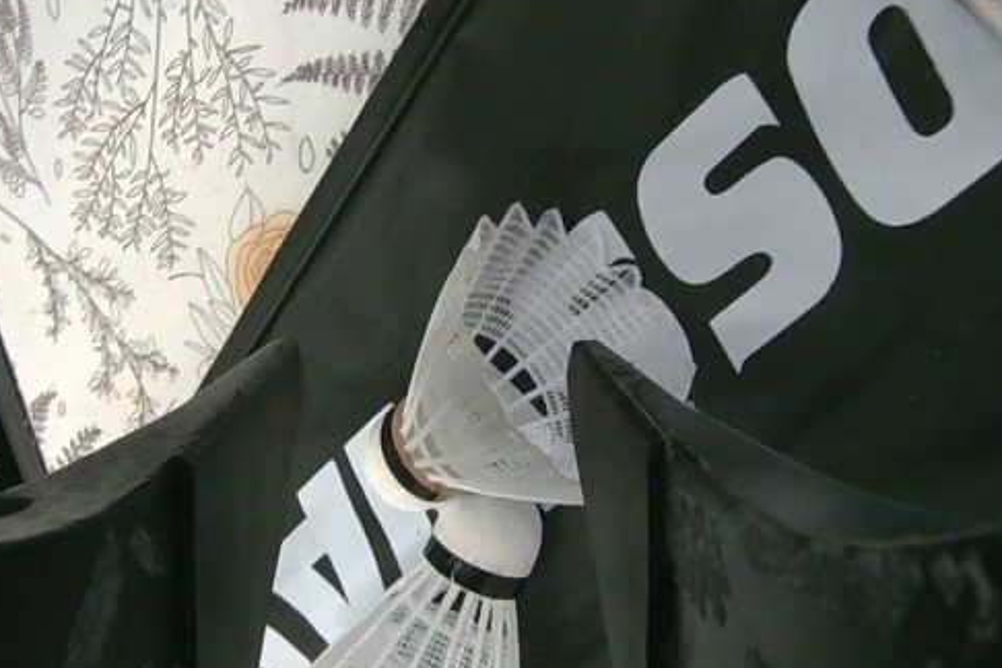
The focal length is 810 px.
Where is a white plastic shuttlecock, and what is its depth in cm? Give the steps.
Position in the image: (479, 423)
Edges: (488, 493), (617, 235)
Apparent size = sqrt((617 - 488)**2 + (493 - 235)**2) = 288 px
Physical size ~ 6.5 cm
Depth = focal length * physical size / apparent size = 810 * 6.5 / 288 = 18.3 cm
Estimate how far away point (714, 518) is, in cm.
7.3
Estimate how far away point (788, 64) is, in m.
0.167
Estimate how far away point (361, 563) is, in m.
0.229
